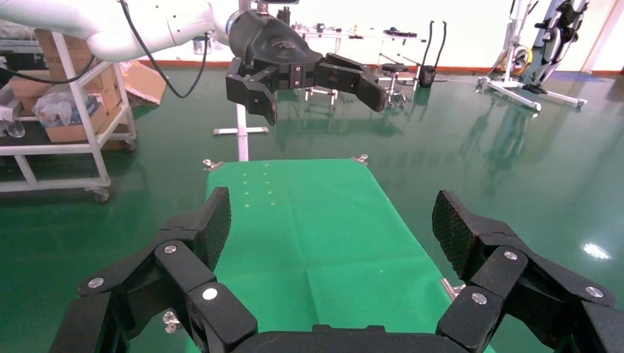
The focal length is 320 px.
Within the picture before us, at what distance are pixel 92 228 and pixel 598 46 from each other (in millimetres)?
6530

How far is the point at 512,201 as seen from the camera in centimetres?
214.5

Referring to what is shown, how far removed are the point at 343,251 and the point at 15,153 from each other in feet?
5.753

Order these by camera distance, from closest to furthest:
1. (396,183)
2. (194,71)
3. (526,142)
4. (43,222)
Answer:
1. (43,222)
2. (396,183)
3. (526,142)
4. (194,71)

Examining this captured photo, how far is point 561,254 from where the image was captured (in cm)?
175.9

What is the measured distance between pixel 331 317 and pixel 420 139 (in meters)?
2.441

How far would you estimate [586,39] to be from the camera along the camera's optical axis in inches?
183.85

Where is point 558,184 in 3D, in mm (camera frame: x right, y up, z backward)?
(1795, -30, -2338)

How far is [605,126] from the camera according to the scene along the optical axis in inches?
127.60

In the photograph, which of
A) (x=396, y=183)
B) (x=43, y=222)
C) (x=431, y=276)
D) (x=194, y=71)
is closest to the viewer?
(x=431, y=276)

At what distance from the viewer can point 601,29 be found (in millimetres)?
4588

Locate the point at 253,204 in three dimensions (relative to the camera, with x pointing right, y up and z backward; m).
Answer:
(-0.190, -0.077, -1.007)

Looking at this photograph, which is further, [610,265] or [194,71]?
[194,71]

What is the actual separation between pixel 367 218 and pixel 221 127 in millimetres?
1987

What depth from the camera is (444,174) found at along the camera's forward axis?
2375 mm

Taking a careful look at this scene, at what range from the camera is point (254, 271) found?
78.6cm

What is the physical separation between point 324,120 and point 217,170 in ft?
6.816

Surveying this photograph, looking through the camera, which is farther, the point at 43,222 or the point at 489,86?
the point at 489,86

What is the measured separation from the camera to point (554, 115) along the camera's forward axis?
3.462 meters

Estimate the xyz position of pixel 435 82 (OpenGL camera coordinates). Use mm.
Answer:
(1619, 1295, -4248)

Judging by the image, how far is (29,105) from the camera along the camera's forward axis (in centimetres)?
170.1

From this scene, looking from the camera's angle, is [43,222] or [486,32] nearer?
[43,222]

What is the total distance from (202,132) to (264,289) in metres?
2.075
